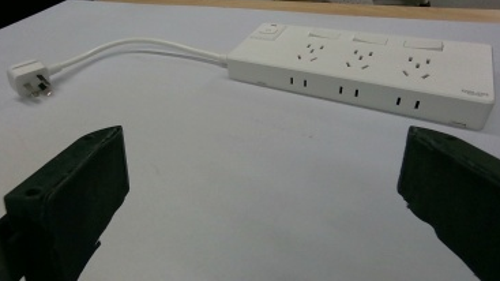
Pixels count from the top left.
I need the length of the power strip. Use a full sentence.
In the real world, the longest dimension of the power strip is about 209 millimetres.

